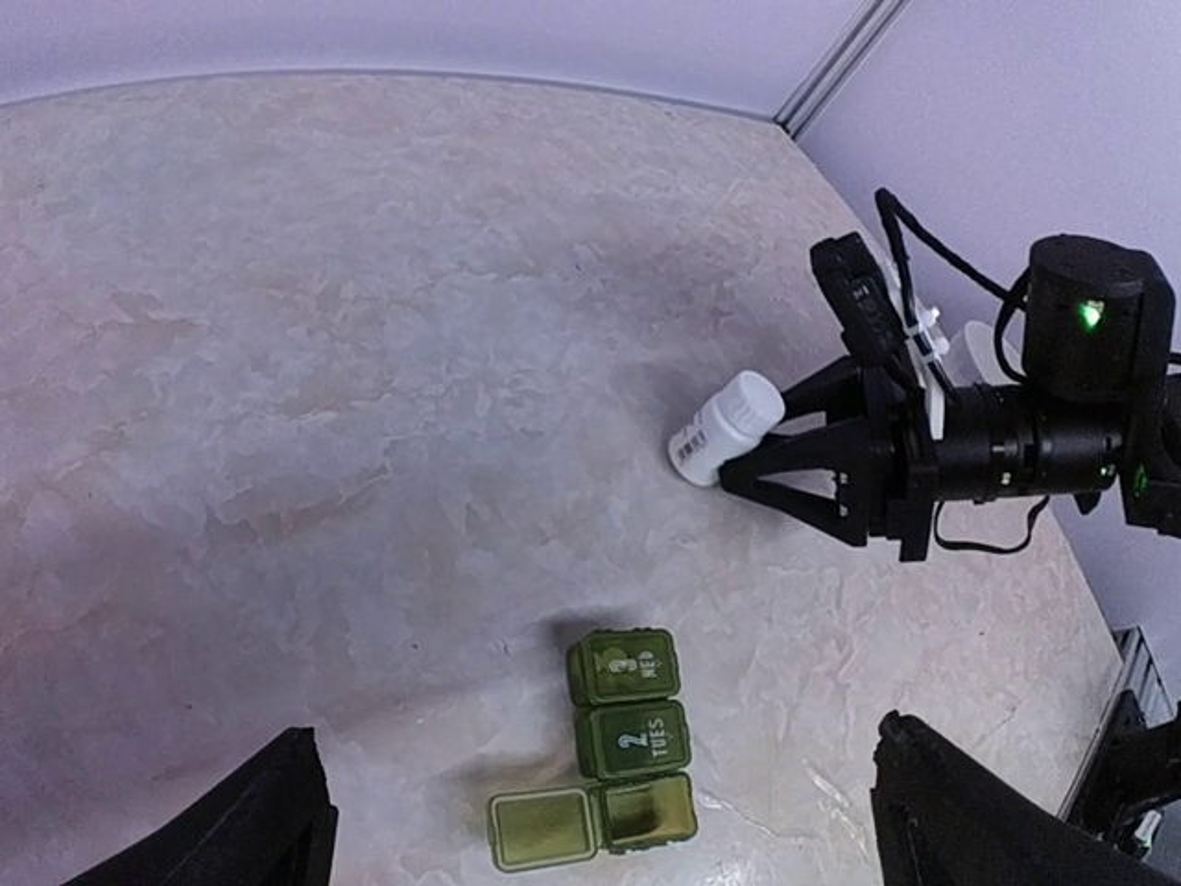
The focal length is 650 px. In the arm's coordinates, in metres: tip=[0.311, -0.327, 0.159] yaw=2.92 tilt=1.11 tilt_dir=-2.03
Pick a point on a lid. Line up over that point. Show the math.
Lid: at (539, 829)
Spot straight below the gripper: (420, 798)
Offset right in the image ~ 0.039 m
Offset up in the image ~ -0.009 m
Image right, in the arm's axes = (cos(yaw), sin(yaw)) = (cos(2.92), sin(2.92)) = (-0.976, 0.220)
Image up, in the arm's axes = (-sin(yaw), cos(yaw)) = (-0.220, -0.976)
Move = offset right * image right + offset up * image up = 0.039 * (-0.976, 0.220) + (-0.009) * (-0.220, -0.976) = (-0.036, 0.017) m
New position = tip + move = (0.311, -0.327) + (-0.036, 0.017) = (0.275, -0.310) m
Distance to move = sqrt((-0.036)**2 + 0.017**2) = 0.040 m
Lined up before the move (within 0.02 m)? 0.040 >= 0.02, so no
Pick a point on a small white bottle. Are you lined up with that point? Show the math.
Small white bottle: at (744, 410)
Spot straight below the gripper: (420, 798)
Offset right in the image ~ 0.122 m
Offset up in the image ~ 0.170 m
Image right, in the arm's axes = (cos(yaw), sin(yaw)) = (cos(2.92), sin(2.92)) = (-0.976, 0.220)
Image up, in the arm's axes = (-sin(yaw), cos(yaw)) = (-0.220, -0.976)
Move = offset right * image right + offset up * image up = 0.122 * (-0.976, 0.220) + 0.170 * (-0.220, -0.976) = (-0.156, -0.139) m
New position = tip + move = (0.311, -0.327) + (-0.156, -0.139) = (0.155, -0.466) m
Distance to move = sqrt((-0.156)**2 + (-0.139)**2) = 0.209 m
Lined up (within 0.02 m)? 0.209 >= 0.02, so no
